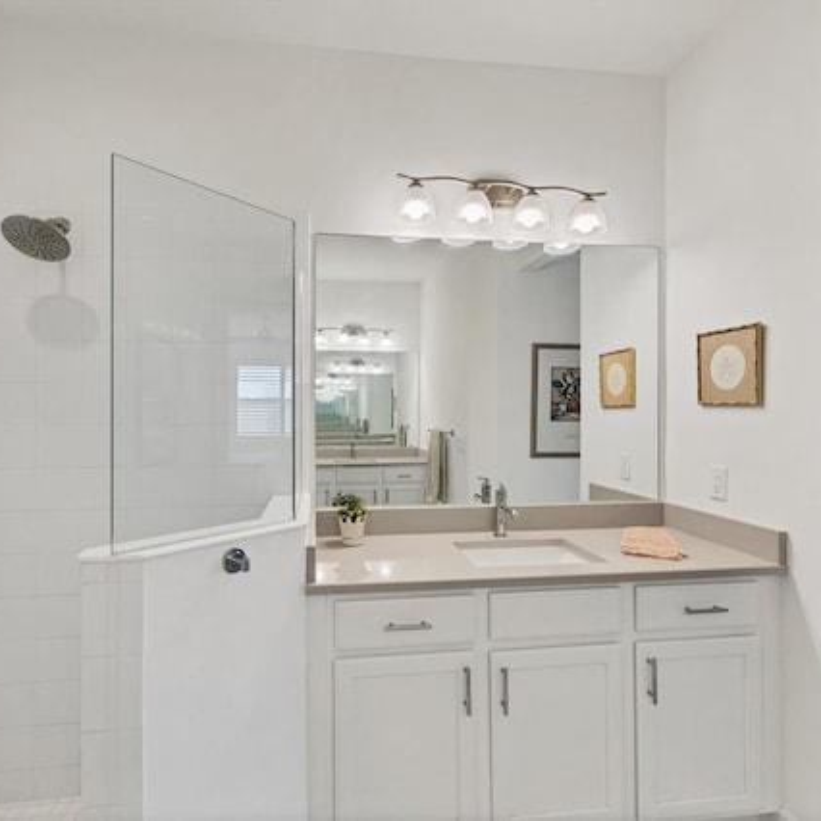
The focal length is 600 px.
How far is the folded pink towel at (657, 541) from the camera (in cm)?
204.3
